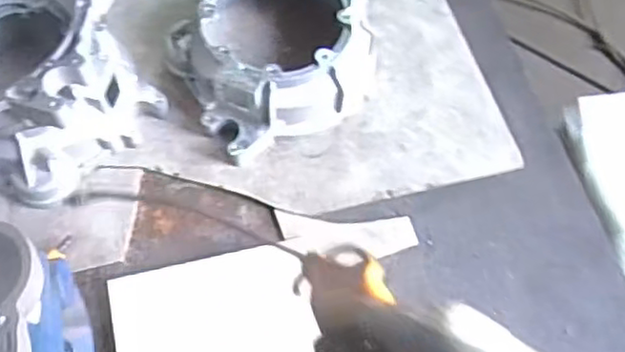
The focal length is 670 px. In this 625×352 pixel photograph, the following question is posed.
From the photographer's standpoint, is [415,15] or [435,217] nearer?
[435,217]

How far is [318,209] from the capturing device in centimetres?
101.9

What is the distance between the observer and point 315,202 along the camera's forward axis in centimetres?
102.1

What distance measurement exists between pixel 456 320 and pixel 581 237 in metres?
0.641

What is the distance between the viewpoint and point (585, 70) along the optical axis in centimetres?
150.9

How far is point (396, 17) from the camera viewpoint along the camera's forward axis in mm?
1146

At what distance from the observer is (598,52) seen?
4.878 ft

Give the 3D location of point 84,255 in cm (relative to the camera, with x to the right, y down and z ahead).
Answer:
(-32.9, 11.4, 94.1)

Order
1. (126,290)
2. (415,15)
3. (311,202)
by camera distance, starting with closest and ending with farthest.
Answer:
(126,290)
(311,202)
(415,15)

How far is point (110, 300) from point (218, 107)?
0.325m

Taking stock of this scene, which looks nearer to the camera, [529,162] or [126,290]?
[126,290]

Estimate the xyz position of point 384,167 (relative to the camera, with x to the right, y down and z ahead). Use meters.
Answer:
(0.107, -0.015, 1.037)

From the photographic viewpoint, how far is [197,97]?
3.452ft

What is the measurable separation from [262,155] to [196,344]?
0.297m

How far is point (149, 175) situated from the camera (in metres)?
1.029

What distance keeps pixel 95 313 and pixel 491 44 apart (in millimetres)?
744

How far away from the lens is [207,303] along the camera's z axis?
931mm

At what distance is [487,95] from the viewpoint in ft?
3.575

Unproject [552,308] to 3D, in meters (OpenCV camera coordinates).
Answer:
(0.312, 0.171, 0.940)

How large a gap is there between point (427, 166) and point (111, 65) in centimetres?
51.7

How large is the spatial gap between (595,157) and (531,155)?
1.428 ft

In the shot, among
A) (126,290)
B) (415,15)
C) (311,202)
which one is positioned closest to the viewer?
(126,290)

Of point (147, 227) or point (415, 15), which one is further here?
point (415, 15)
